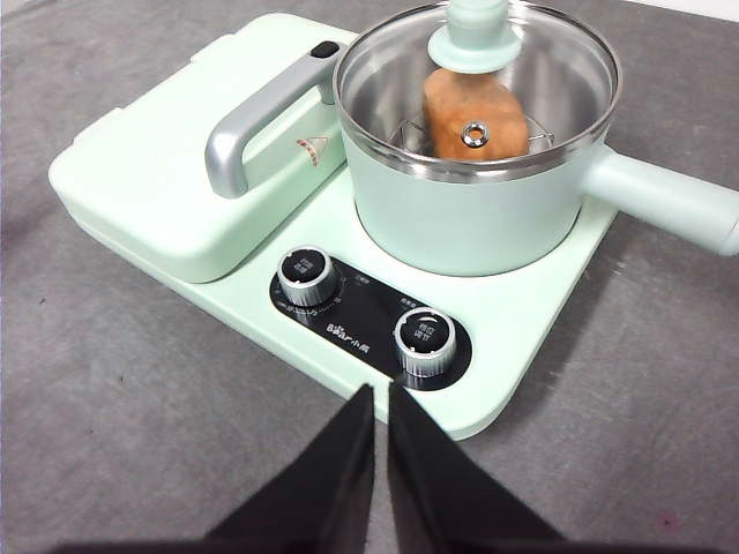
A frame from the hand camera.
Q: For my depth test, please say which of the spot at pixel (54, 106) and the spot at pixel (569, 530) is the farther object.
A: the spot at pixel (54, 106)
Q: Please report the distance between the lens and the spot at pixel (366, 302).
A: around 31.6 cm
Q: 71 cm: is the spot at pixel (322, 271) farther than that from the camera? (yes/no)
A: no
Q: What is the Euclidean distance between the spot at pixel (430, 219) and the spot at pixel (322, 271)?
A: around 7.2 cm
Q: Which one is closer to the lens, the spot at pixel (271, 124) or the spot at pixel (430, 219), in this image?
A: the spot at pixel (430, 219)
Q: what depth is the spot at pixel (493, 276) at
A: around 32.1 cm
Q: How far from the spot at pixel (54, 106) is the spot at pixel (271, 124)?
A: around 36.4 cm
